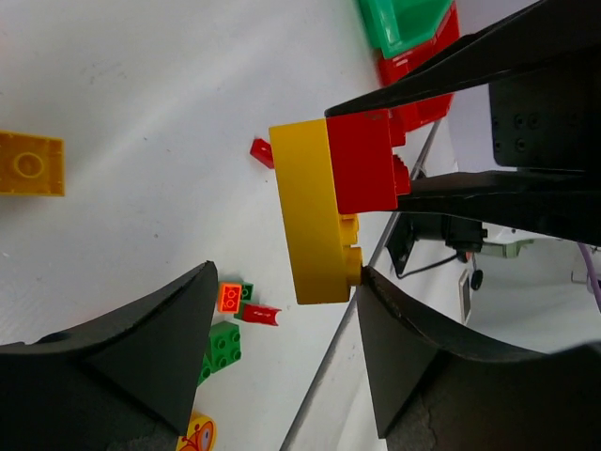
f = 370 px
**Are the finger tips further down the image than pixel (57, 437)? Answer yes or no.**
no

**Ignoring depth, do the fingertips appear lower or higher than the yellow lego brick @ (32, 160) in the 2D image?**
lower

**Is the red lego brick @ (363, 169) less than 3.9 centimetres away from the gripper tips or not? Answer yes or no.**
no

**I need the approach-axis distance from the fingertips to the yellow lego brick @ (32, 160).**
7 centimetres

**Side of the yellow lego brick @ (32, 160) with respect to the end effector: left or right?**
left

